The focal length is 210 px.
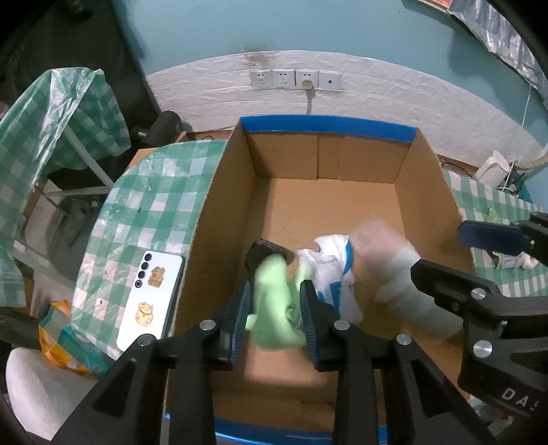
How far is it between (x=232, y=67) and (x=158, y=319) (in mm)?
825

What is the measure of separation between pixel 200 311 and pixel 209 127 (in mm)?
967

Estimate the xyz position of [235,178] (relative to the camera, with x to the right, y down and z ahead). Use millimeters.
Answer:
(-42, -59, 230)

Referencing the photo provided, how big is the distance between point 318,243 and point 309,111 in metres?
0.731

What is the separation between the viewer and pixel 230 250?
223 mm

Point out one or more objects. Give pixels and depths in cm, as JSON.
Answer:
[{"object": "open cardboard box", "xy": [325, 205], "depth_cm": 28.0}, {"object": "white phone", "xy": [151, 301], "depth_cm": 23.9}, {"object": "counter", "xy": [151, 205], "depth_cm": 32.4}]

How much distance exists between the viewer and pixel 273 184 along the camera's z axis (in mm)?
306

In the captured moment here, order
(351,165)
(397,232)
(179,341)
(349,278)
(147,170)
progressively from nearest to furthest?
(179,341) → (349,278) → (397,232) → (351,165) → (147,170)

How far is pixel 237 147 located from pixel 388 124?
0.592ft

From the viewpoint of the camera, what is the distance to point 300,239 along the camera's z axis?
0.261 meters

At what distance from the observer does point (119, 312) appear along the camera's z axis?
23.7 cm

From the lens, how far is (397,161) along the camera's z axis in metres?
0.240

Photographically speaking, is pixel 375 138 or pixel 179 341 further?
pixel 375 138

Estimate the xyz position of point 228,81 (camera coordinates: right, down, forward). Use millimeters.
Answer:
(-173, -592, 666)

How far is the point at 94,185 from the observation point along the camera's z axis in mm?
521

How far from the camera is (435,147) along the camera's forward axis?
2.281 ft

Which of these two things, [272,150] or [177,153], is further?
[177,153]

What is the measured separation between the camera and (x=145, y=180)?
1.109 feet
